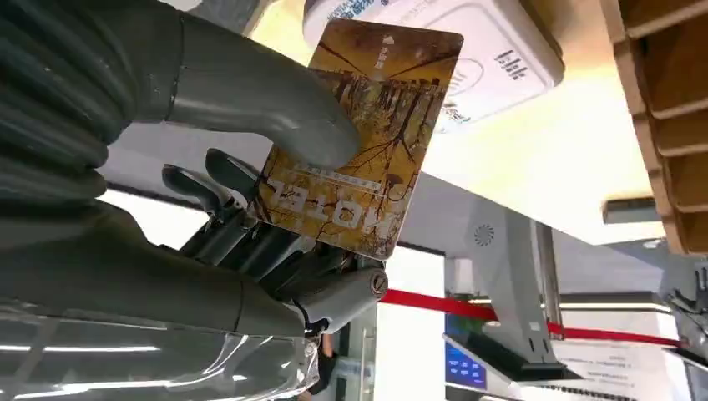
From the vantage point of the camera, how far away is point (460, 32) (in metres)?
0.156

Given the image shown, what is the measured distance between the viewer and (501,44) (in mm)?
161

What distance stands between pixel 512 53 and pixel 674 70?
0.070 metres

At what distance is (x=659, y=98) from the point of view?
4.20 inches

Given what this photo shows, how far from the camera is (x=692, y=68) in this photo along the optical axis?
104mm

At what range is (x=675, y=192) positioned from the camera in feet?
0.419

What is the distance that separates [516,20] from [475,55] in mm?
22

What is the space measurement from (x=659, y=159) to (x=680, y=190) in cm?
2.0

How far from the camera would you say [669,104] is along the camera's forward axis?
105 mm

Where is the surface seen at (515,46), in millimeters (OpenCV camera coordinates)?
(73, -71, 162)

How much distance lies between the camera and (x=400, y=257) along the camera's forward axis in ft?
12.825

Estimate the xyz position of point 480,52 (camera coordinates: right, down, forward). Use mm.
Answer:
(58, -70, 167)

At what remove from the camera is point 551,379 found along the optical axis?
46.14 inches

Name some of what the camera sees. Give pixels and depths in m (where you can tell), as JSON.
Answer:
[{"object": "white sensor", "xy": [498, 50], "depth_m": 0.165}, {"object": "card", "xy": [363, 139]}]
